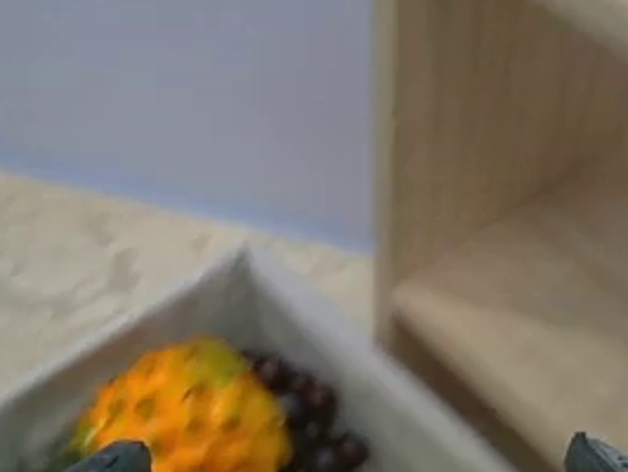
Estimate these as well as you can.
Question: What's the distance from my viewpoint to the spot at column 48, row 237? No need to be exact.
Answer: 0.80 m.

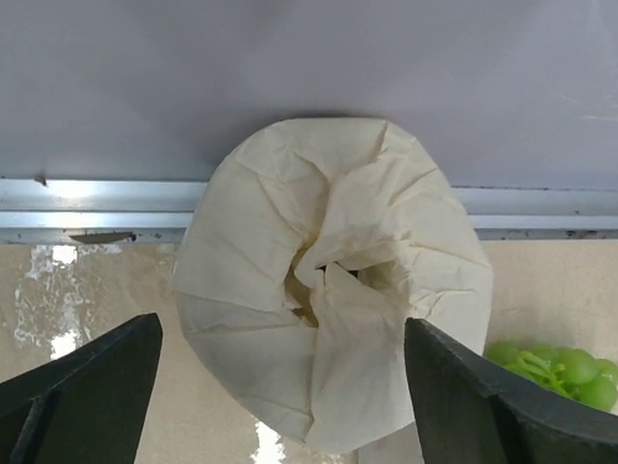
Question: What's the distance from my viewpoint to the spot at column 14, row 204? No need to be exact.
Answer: 0.28 m.

